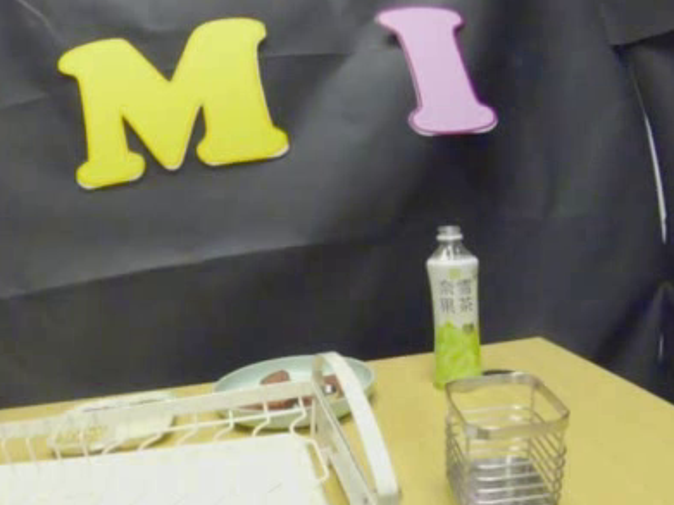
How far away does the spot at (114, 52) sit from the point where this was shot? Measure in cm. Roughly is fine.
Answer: 85 centimeters
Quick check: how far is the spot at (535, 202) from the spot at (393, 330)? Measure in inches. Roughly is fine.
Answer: 15 inches
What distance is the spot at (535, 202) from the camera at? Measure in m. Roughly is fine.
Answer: 0.97 meters
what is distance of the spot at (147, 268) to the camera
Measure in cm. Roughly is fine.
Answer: 86 centimeters
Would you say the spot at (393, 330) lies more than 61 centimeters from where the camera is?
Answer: Yes
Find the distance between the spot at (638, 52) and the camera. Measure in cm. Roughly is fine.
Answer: 96 centimeters
